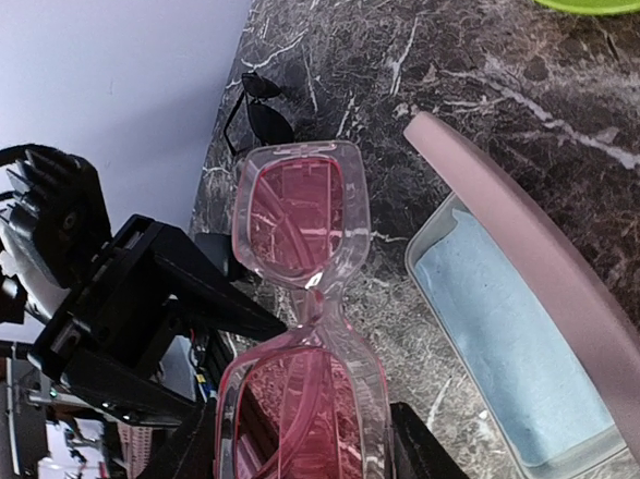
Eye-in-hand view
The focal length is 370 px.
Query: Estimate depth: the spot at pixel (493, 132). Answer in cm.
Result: 20.1cm
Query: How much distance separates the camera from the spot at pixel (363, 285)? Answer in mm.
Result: 281mm
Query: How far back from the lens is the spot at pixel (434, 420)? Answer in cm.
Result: 20.8cm
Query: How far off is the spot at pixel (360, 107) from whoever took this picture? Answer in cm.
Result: 30.9cm
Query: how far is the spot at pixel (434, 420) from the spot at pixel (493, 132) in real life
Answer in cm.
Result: 17.9cm
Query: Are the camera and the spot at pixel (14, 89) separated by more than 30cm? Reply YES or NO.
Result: YES
